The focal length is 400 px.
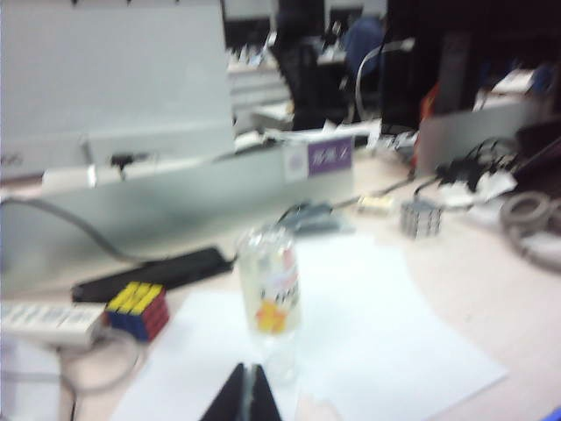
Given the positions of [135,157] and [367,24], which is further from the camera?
[367,24]

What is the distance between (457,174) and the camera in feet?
3.332

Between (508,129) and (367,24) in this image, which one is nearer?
(508,129)

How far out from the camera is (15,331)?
0.544 metres

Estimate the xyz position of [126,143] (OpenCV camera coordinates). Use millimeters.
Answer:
(-340, -144, 843)

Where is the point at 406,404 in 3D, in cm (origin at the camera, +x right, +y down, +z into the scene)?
(13.3, 21.8, 45.1)

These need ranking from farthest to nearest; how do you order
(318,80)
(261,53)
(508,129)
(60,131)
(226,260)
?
(261,53) → (318,80) → (508,129) → (60,131) → (226,260)

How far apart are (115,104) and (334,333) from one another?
62.4 cm

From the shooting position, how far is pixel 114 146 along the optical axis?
33.08 inches

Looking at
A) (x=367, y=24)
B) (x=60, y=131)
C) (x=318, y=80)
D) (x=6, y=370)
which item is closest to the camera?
(x=6, y=370)

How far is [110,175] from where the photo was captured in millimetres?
818

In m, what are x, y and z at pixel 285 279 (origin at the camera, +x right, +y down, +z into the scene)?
(-0.003, 0.070, 0.407)

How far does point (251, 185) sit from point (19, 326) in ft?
1.515

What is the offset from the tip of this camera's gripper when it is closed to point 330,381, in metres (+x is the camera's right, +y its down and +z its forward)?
(0.060, 0.169, 0.389)

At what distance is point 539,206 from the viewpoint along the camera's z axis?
761 millimetres

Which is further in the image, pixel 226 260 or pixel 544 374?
pixel 226 260

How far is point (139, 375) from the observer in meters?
0.511

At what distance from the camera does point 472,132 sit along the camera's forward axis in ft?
3.555

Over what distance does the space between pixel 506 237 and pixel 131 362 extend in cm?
68.8

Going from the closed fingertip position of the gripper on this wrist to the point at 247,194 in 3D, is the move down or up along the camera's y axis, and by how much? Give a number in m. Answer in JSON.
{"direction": "up", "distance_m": 0.074}

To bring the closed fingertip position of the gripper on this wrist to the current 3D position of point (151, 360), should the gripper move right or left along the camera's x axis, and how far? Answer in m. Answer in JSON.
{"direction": "left", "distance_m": 0.173}

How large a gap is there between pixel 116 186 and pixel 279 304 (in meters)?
0.443

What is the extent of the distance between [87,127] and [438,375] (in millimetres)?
775

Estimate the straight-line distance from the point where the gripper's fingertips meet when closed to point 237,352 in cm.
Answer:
47.1

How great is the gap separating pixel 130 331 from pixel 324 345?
27.1cm

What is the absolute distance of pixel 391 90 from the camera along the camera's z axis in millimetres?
1147

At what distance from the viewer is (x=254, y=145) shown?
42.58 inches
